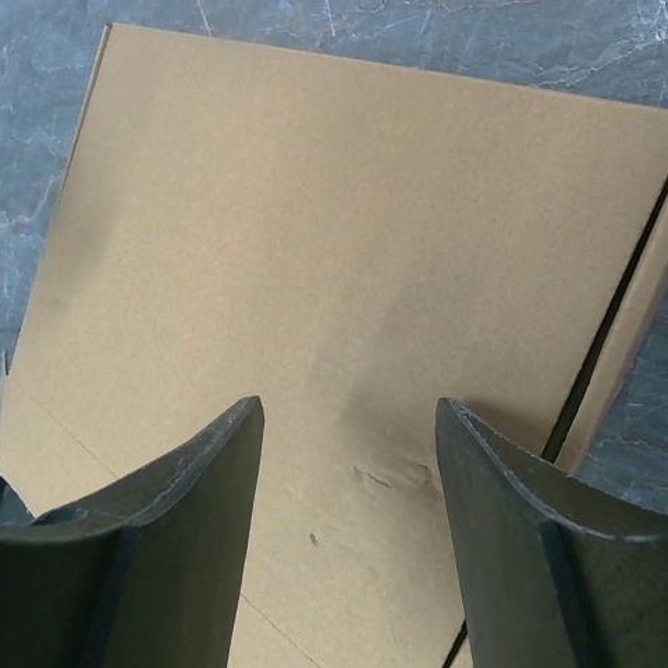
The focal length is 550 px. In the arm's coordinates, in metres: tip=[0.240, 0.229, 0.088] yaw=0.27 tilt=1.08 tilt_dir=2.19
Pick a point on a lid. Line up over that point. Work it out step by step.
Lid: pixel (359, 224)
Spot straight below the gripper: (379, 410)
Error right in the image ≈ -0.006 m
Error up in the image ≈ 0.058 m
Image right, in the arm's axes = (cos(yaw), sin(yaw)) = (cos(0.27), sin(0.27)) = (0.964, 0.267)
Image up, in the arm's axes = (-sin(yaw), cos(yaw)) = (-0.267, 0.964)
Move = error right × image right + error up × image up = -0.006 × (0.964, 0.267) + 0.058 × (-0.267, 0.964) = (-0.021, 0.054) m
Target = tip + move = (0.240, 0.229) + (-0.021, 0.054) = (0.219, 0.283) m
Distance to move = √((-0.021)² + 0.054²) = 0.058 m
Lined up before moving (within 0.02 m)? 0.058 ≥ 0.02, so no
